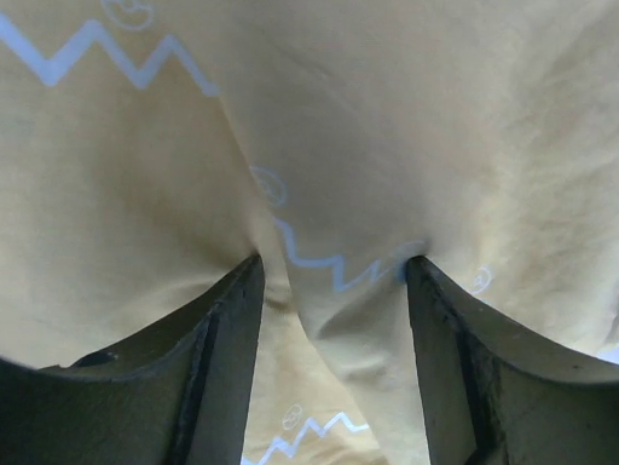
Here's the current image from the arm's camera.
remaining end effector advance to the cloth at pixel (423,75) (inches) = 0.9
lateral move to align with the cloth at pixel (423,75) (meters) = right 0.022
